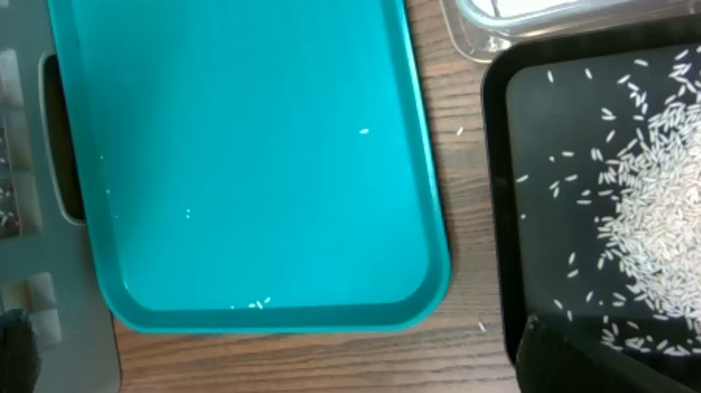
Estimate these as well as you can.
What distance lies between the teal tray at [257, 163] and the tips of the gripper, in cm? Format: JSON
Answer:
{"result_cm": 28.1}
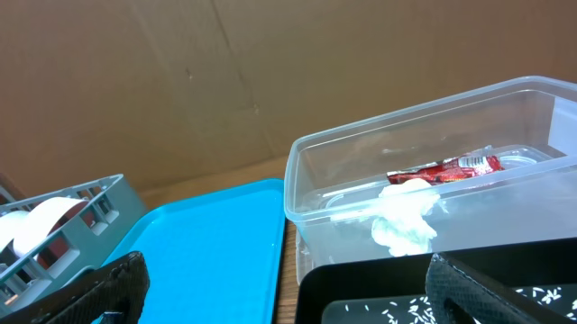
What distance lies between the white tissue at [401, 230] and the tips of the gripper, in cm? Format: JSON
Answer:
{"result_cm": 20.7}
